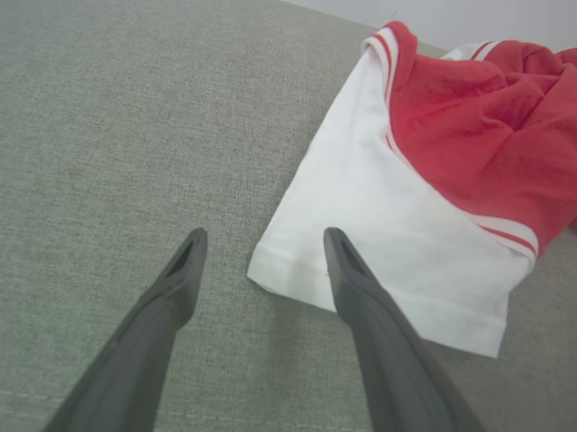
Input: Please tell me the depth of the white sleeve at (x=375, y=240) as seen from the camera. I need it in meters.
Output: around 0.136 m
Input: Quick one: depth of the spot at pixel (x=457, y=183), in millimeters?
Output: around 170 mm
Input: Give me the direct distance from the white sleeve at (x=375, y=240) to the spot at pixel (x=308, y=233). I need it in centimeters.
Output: around 3.1 cm
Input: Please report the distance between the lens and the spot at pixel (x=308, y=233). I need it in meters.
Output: around 0.134 m
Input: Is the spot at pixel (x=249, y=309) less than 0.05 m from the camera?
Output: no
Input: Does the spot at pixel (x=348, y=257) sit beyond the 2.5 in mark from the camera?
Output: yes
